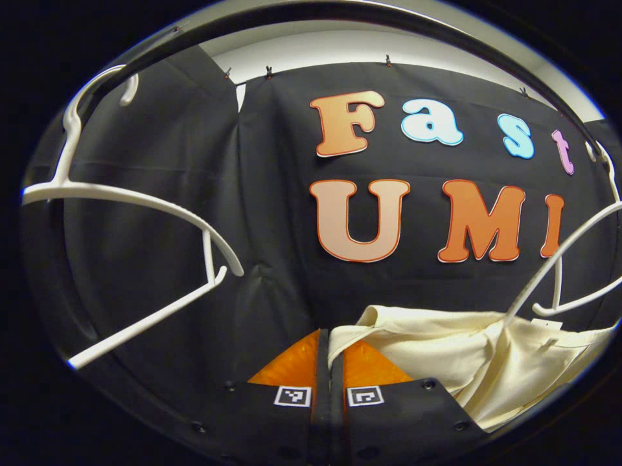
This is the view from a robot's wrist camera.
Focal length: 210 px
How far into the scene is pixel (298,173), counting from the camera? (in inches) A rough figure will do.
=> Approximately 30 inches
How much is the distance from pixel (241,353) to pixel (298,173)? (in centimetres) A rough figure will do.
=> Approximately 82 centimetres
